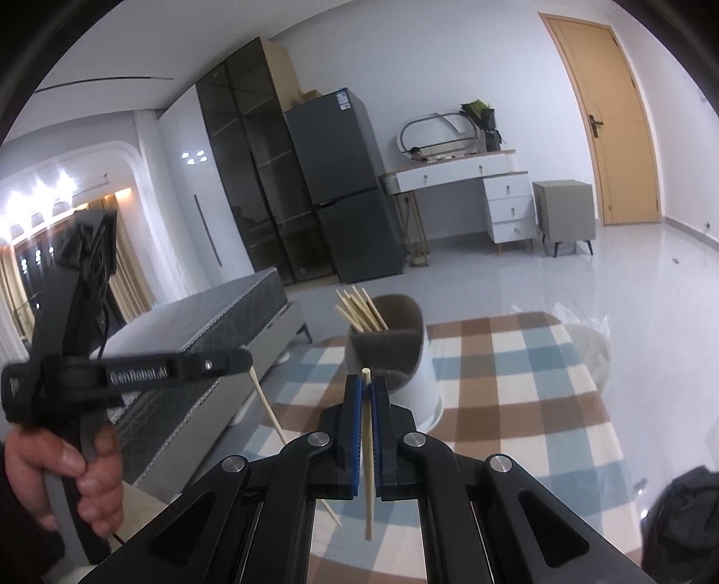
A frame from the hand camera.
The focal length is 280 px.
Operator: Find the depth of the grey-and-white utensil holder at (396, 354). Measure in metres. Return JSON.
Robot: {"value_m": 0.35}
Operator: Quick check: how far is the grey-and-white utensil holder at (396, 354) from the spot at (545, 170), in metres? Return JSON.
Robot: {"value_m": 2.30}
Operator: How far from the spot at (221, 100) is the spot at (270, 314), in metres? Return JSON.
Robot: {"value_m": 2.02}
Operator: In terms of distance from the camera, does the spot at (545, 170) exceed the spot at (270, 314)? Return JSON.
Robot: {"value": true}
